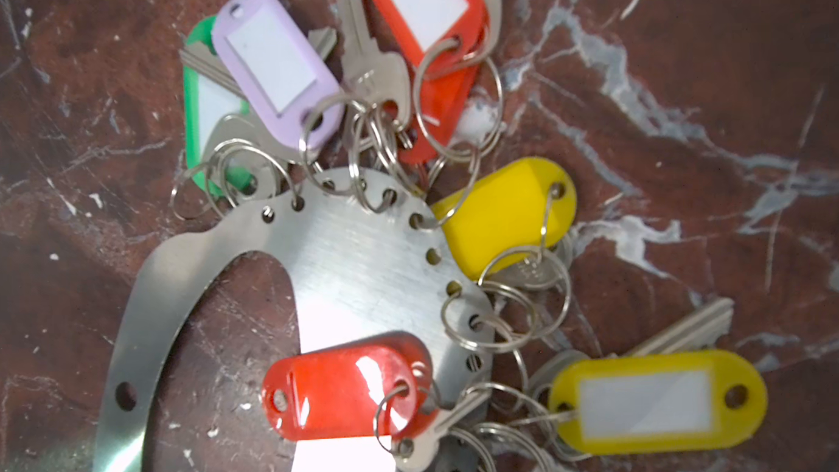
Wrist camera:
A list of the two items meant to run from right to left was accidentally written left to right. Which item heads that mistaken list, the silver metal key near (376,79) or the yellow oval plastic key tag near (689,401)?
the silver metal key
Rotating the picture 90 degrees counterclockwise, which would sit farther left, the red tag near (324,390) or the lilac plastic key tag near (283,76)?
the lilac plastic key tag
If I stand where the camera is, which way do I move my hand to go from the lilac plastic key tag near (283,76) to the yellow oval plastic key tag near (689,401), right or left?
right
